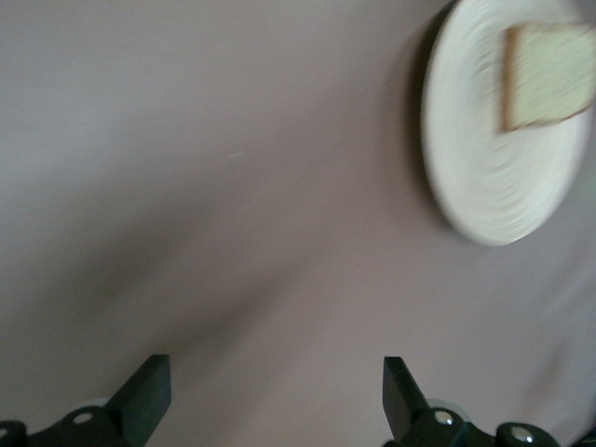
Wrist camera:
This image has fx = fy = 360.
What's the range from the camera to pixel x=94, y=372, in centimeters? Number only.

25.7

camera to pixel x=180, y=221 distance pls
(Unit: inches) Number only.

10.8

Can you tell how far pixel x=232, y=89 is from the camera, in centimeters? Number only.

28.1

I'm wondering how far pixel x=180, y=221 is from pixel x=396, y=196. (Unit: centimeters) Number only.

22.3

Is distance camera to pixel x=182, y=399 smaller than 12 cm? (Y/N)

N

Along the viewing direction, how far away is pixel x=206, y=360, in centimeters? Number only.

29.8

